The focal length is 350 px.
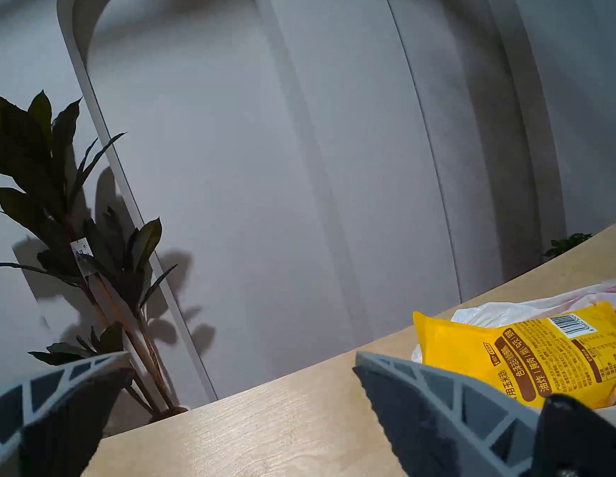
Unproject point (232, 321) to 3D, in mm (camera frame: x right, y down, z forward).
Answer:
(-354, 398, 1603)

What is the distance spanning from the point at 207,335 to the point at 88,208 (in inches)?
31.34

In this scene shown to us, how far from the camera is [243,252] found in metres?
1.57

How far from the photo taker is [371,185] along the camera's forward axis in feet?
5.01

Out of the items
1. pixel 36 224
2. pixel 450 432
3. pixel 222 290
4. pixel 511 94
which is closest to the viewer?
pixel 450 432

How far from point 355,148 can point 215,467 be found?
1329mm

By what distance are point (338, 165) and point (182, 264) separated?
0.81 m

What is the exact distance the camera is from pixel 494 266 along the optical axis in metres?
2.04

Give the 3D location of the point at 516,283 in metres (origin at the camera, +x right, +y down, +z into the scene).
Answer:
(0.353, 0.072, 0.584)

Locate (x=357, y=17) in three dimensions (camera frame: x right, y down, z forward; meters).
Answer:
(0.220, -0.920, 1.409)

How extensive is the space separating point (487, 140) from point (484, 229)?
485mm

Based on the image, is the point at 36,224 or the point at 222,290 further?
the point at 222,290

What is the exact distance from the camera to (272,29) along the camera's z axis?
4.543ft

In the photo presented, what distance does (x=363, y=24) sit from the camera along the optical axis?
4.667 ft

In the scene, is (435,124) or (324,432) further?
(435,124)

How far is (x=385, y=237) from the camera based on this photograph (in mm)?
1581

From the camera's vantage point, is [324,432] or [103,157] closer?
[324,432]

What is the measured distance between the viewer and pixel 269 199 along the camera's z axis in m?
1.57

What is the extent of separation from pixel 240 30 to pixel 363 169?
2.660 feet

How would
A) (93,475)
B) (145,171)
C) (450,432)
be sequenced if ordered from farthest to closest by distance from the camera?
(145,171) → (93,475) → (450,432)

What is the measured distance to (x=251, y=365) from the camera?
5.446 feet

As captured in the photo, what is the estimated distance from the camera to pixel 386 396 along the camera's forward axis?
101mm

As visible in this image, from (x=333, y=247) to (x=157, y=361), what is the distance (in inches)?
36.74
